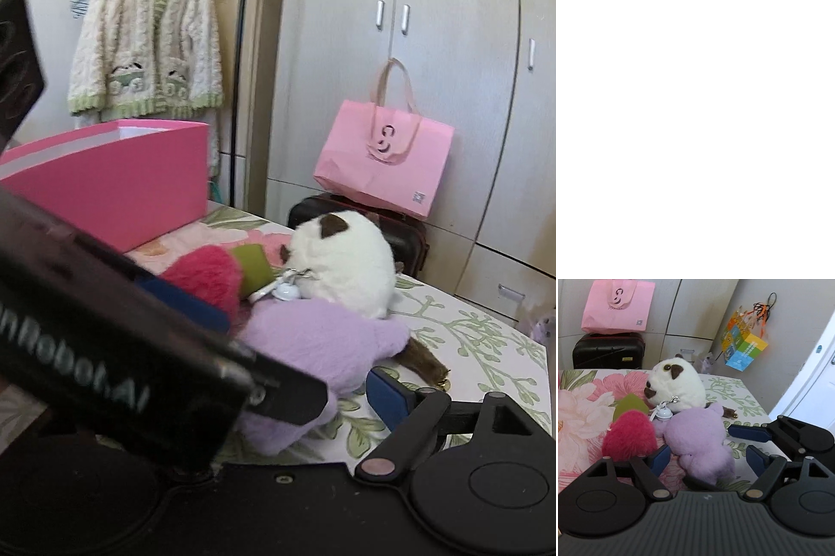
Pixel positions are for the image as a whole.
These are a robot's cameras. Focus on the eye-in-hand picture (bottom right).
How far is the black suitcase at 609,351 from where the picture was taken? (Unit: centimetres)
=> about 56.9 cm
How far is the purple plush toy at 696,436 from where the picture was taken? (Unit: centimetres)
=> about 16.6 cm
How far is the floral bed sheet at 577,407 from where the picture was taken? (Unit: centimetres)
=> about 17.8 cm
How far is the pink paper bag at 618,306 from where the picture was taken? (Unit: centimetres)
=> about 50.7 cm
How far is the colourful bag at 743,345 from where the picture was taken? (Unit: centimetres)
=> about 59.9 cm
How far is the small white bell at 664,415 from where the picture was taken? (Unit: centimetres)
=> about 18.6 cm
